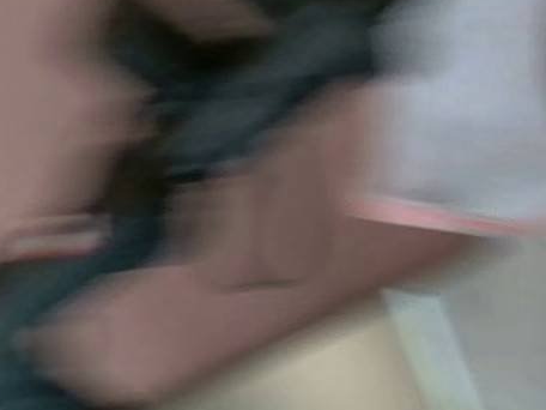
<question>What's the distance to the spot at pixel (2, 54) from the camera position (centimeters)?</question>
<answer>80</answer>
<question>How far away does the spot at pixel (497, 331) sit from the point where this was shot (centimeters)?</question>
<answer>110</answer>
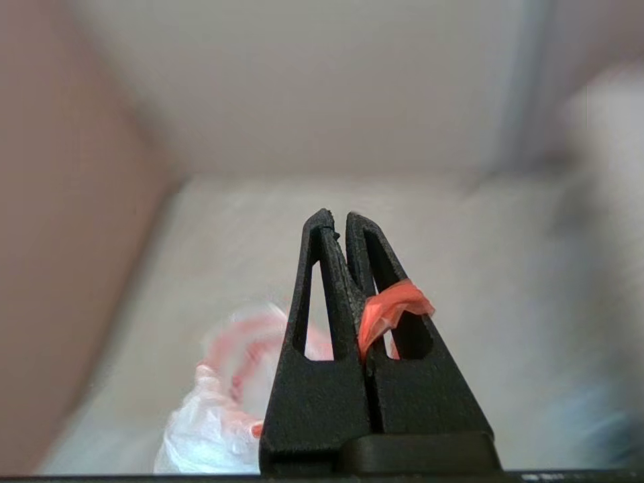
<question>What's the distance to the spot at pixel (523, 131) from the camera position (centimeters)?</question>
<answer>112</answer>
<question>How far away does the spot at pixel (272, 176) sit from the point where this was shot (centimeters)?</question>
<answer>138</answer>
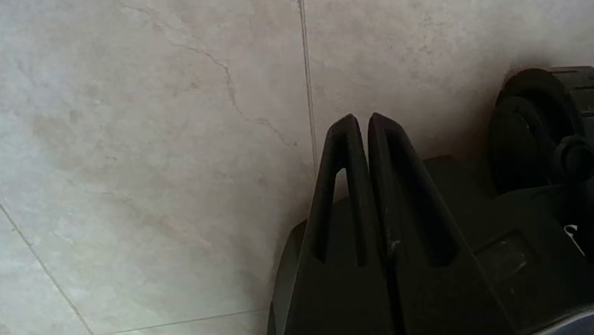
<question>What's the distance to the spot at pixel (36, 212) from the camera position (centimeters)?</question>
<answer>46</answer>
<question>How far away does the spot at pixel (249, 293) sit from the point where this was shot (centimeters)?</question>
<answer>56</answer>
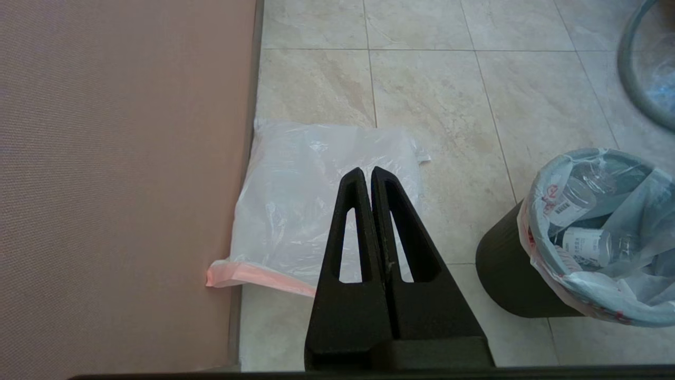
<question>What's the distance to the spot at pixel (264, 268) from the camera position (centimeters)?</question>
<answer>46</answer>
<question>How far away does the spot at pixel (442, 136) sit from the point where this was shot (centimeters)?</question>
<answer>87</answer>
